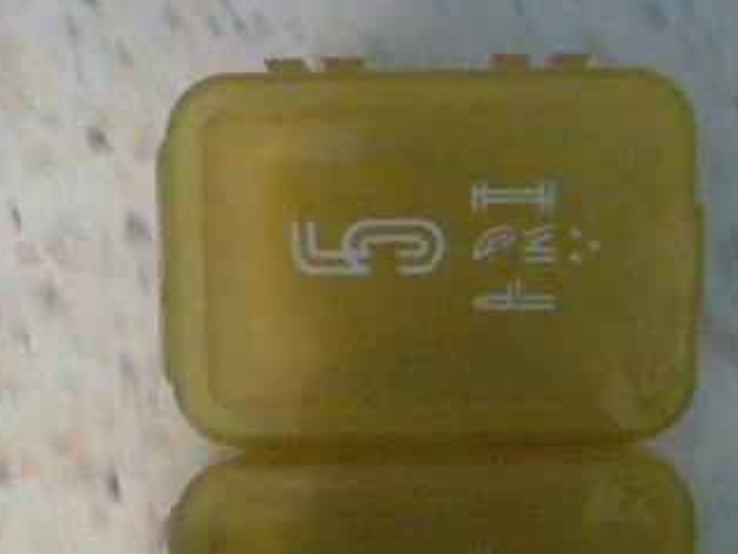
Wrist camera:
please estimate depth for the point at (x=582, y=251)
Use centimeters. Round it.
About 7 centimeters from the camera.

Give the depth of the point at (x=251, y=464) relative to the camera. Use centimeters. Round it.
It's about 7 centimeters away.

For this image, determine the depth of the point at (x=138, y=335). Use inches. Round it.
About 4 inches from the camera.

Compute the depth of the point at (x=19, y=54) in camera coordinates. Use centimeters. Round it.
Its depth is about 10 centimeters.

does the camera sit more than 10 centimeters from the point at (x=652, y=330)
no

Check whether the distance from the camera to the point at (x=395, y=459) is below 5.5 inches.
yes

